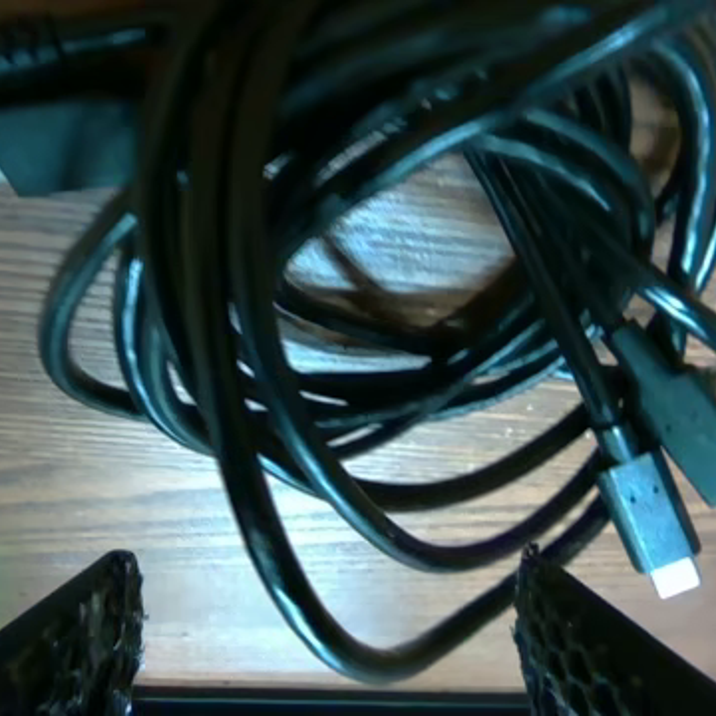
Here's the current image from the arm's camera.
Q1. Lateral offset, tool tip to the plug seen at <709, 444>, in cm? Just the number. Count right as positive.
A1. 6.2

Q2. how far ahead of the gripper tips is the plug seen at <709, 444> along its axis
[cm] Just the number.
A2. 1.8

